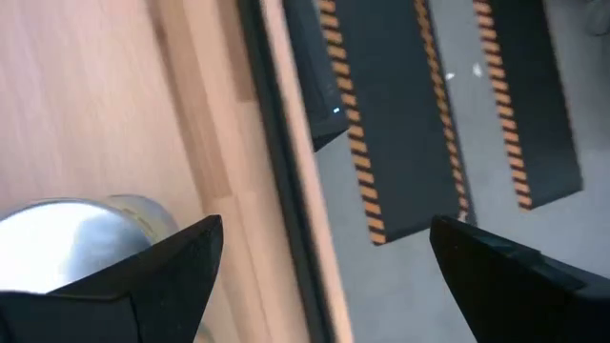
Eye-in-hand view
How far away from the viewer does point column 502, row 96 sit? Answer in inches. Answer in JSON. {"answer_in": 57.5}
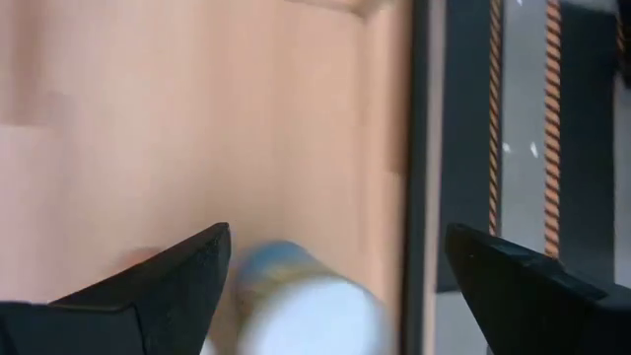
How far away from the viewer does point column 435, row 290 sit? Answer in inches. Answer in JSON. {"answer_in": 12.0}
